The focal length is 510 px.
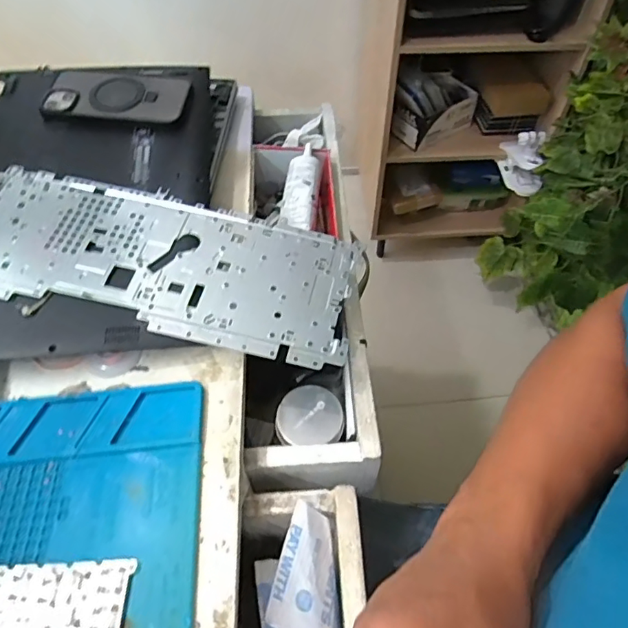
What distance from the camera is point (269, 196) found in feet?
2.06

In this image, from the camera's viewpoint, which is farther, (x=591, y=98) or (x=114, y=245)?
(x=591, y=98)

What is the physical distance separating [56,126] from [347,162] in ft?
4.19

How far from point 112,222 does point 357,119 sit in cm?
129.8

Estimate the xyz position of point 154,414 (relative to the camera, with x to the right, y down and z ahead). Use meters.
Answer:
(-0.120, 0.074, 0.403)

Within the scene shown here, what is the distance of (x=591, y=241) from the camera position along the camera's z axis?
950mm

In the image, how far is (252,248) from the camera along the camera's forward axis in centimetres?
46.1

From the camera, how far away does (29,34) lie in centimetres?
152.0

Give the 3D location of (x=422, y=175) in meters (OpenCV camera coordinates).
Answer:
(0.288, -0.369, 1.307)

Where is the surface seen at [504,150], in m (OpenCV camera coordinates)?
(0.442, -0.379, 1.134)

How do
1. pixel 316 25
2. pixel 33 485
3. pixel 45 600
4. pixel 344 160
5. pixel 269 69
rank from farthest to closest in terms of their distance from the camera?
1. pixel 344 160
2. pixel 269 69
3. pixel 316 25
4. pixel 33 485
5. pixel 45 600

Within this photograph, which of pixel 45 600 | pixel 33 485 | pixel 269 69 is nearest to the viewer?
pixel 45 600

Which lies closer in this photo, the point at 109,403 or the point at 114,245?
the point at 109,403

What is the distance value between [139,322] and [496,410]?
37.46 inches

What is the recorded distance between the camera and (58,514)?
0.37 m

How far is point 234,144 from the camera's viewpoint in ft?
1.97

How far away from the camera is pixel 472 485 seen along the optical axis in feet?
1.11

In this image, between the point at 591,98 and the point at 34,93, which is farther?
the point at 591,98

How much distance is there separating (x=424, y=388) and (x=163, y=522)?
901 mm

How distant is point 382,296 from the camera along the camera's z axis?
141.4 cm

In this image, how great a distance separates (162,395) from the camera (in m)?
0.41

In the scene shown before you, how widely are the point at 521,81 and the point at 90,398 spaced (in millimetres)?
1057

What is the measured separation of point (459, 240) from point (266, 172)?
0.92 meters
